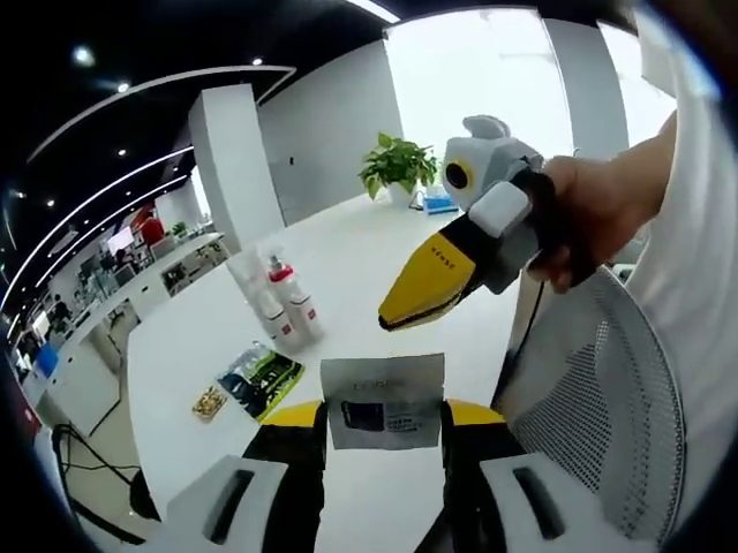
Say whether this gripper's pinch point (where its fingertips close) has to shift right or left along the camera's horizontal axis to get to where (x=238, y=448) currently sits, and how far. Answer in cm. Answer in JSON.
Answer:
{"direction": "left", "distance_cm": 17.6}

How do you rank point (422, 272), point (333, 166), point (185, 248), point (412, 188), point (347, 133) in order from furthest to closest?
point (333, 166)
point (347, 133)
point (185, 248)
point (412, 188)
point (422, 272)

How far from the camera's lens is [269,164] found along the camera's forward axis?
3.06 metres

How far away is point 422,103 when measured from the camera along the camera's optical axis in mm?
1865

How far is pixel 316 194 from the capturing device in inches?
118.97

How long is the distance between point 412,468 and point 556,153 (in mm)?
2474

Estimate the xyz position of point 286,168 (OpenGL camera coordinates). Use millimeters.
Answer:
(-1335, 1760, -2993)

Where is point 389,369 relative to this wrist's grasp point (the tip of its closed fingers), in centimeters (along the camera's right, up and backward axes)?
(0.7, 1.4, 1.4)

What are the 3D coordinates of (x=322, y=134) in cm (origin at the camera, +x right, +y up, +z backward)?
(-71.3, 195.2, -250.7)

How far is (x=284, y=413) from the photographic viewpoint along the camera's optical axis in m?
0.09

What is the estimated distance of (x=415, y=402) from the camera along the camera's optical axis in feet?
0.35

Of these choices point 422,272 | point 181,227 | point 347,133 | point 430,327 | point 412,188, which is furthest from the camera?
point 181,227

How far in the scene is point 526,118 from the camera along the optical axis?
4.818 ft

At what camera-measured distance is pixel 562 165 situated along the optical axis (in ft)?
0.35

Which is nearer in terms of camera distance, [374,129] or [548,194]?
[548,194]

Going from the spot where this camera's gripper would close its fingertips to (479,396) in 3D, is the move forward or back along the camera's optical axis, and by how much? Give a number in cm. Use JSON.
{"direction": "forward", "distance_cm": 12.6}

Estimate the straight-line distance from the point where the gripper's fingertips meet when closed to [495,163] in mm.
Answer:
160

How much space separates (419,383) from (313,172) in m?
3.31

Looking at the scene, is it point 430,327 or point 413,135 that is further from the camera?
point 413,135

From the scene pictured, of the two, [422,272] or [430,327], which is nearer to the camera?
[422,272]

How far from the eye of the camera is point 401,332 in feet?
1.23

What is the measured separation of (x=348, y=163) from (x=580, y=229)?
2930 millimetres

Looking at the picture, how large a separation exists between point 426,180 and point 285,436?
118.6 cm

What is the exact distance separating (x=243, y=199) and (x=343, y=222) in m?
1.94

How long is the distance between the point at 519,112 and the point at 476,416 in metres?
2.48

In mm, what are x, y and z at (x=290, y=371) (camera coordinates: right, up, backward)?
(-135, -120, -337)

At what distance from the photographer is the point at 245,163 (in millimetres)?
2127
